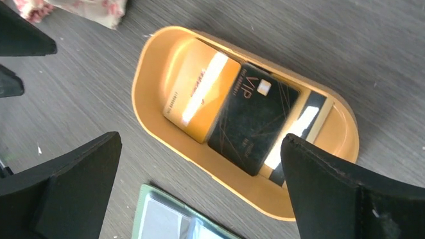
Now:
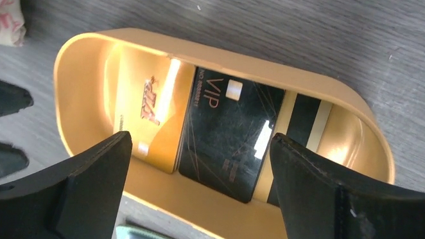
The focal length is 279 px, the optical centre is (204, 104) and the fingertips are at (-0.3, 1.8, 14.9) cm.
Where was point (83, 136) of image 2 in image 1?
[144, 104]
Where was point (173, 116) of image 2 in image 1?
[215, 99]
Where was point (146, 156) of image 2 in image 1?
[186, 126]
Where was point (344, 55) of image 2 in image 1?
[344, 78]
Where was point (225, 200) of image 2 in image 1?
[237, 171]
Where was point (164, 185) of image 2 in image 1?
[194, 151]
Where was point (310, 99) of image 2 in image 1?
[316, 102]
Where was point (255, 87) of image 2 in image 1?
[279, 88]
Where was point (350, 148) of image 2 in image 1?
[337, 143]
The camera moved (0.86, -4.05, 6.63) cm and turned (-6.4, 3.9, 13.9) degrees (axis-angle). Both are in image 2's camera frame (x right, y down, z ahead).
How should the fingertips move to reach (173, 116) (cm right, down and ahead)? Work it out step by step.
Match in image 1: (215, 99)
Lens distortion: small
Corrected for the turn = (215, 99) rotated by (6.4, -3.9, -13.9) degrees = (191, 68)
Parallax in y = 68 - 116 = -48 px
Pixels from centre = 68 - 104 = -36 px
Depth = (focal length * move down - pixels from centre * move ahead) / parallax = (279 * (-4.05) - (-36) * 6.63) / (-48) = (-1129.95 - (-238.68)) / (-48) = -891.27 / (-48) = 18.6 cm
Right of the camera = (x - centre x) * depth / focal length = (173 - 204) * 18.6 / 279 = -2.1 cm
Down from the camera = (y - centre y) * depth / focal length = (116 - 104) * 18.6 / 279 = 0.8 cm
Offset = (right, down, depth) - fingertips = (-2.1, 0.8, 18.6) - (-0.3, 1.8, 14.9) = (-1.8, -1.0, 3.7) cm
Between the fingers? no
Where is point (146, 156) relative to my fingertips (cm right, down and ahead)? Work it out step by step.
Match in image 1: (186, 126)
Lens distortion: small
Corrected for the turn = (186, 126) rotated by (6.4, -3.9, -13.9) degrees = (169, 101)
Parallax in y = 101 - 156 = -55 px
Pixels from centre = 101 - 104 = -3 px
Depth = (focal length * move down - pixels from centre * move ahead) / parallax = (279 * (-4.05) - (-3) * 6.63) / (-55) = (-1129.95 - (-19.89)) / (-55) = -1110.06 / (-55) = 20.2 cm
Right of the camera = (x - centre x) * depth / focal length = (146 - 204) * 20.2 / 279 = -4.2 cm
Down from the camera = (y - centre y) * depth / focal length = (156 - 104) * 20.2 / 279 = 3.8 cm
Offset = (right, down, depth) - fingertips = (-4.2, 3.8, 20.2) - (-0.3, 1.8, 14.9) = (-3.9, 2.0, 5.3) cm
Between the fingers? no
